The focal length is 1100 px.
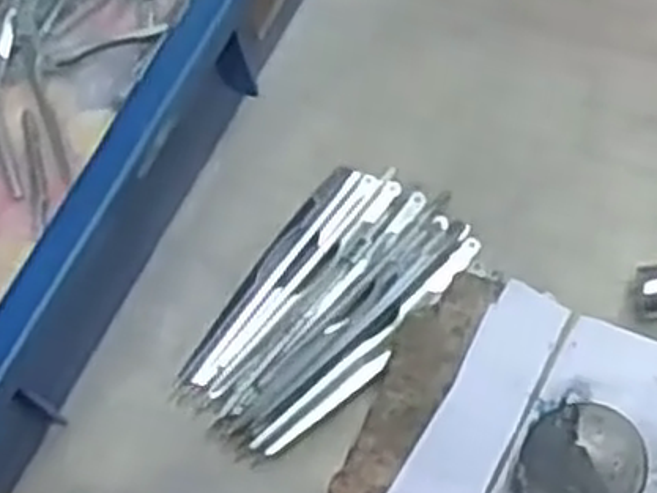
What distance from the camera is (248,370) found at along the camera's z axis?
41.2 cm

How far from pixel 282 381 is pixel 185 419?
0.121 feet

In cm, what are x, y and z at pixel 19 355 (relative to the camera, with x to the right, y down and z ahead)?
(-9.1, 3.3, 35.7)

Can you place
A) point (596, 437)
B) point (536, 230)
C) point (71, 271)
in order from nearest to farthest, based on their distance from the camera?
point (596, 437) → point (71, 271) → point (536, 230)

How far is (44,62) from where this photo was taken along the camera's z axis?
47.8 centimetres

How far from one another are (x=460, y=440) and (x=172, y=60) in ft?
0.533

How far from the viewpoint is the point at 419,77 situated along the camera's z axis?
1.504 feet

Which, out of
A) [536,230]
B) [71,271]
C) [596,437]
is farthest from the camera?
[536,230]

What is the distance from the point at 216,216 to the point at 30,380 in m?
0.103

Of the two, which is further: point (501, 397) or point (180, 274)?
point (180, 274)

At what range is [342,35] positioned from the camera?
0.473 metres

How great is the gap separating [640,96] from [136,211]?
8.01 inches

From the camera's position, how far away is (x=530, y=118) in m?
0.444

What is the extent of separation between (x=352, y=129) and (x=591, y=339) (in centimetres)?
14.2

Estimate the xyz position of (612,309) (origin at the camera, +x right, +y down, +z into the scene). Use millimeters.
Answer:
(106, 24, 404)

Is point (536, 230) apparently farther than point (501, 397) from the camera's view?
Yes

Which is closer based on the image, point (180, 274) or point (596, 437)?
point (596, 437)

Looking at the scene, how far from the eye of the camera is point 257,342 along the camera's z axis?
41.7cm

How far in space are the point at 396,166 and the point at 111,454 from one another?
0.488 feet

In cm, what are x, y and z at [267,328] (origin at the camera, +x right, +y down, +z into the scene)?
(-2.1, 3.0, 41.8)

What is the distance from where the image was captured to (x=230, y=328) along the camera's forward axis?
42.2 cm

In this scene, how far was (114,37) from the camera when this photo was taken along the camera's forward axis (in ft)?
1.584

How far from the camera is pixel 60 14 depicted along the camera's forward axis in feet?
1.597
